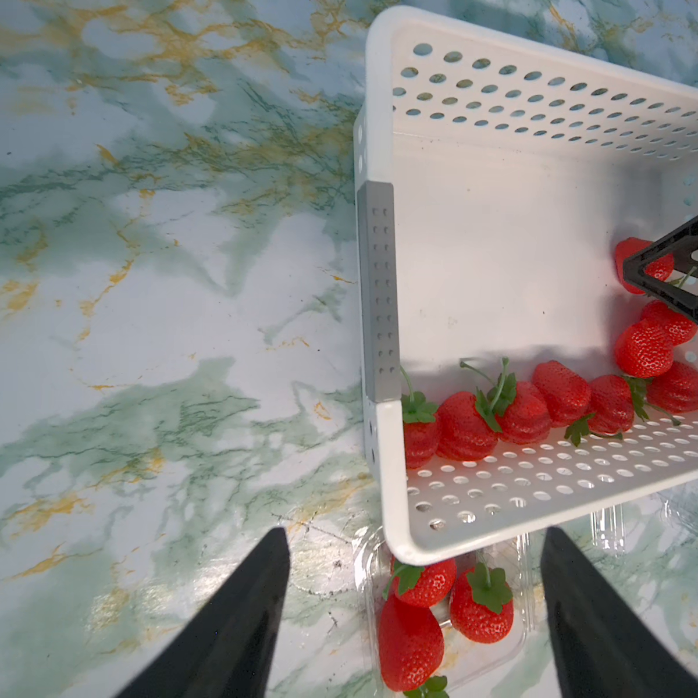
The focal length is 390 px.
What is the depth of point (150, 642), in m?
0.20
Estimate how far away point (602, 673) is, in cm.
6.7
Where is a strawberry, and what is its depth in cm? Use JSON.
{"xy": [410, 636], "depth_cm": 22.5}
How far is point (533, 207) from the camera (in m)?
0.28
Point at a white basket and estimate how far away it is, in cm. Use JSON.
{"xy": [495, 214], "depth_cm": 26.8}
